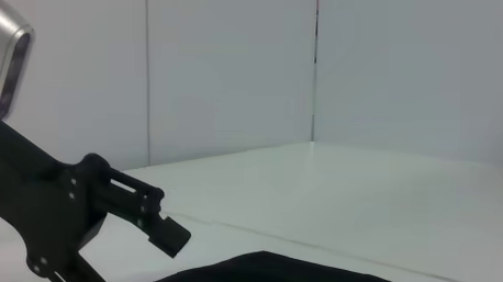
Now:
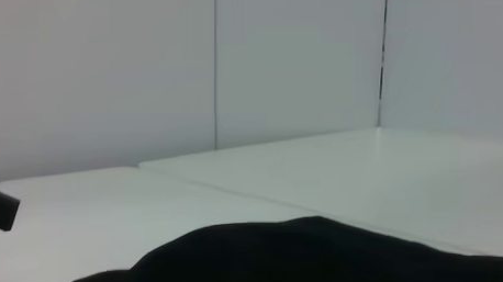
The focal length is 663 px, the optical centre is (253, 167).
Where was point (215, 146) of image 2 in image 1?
[149, 161]
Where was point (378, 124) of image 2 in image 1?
[311, 138]
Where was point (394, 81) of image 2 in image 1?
[326, 94]
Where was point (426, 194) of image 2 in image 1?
[352, 206]
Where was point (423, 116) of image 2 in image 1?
[354, 128]
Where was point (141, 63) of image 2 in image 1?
[69, 78]
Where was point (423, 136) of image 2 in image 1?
[354, 147]
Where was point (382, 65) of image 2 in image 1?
[314, 78]
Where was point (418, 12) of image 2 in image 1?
[347, 27]
